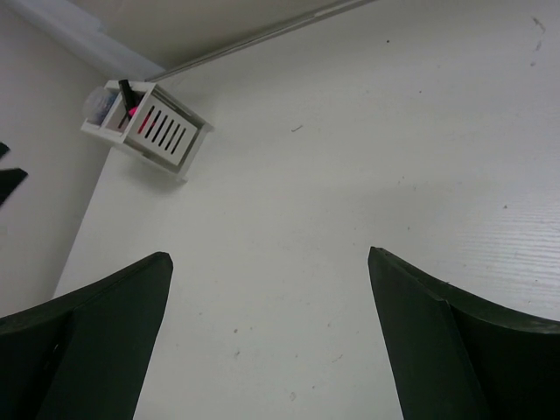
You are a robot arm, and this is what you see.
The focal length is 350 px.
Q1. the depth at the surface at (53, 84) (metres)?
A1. 0.804 m.

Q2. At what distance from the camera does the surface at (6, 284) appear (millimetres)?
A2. 706 mm.

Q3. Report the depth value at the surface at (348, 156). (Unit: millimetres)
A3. 429 mm.

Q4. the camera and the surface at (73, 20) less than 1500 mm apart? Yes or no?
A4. Yes.

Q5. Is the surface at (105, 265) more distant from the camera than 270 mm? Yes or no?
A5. Yes.

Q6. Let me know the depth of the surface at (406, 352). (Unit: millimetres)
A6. 106 mm.

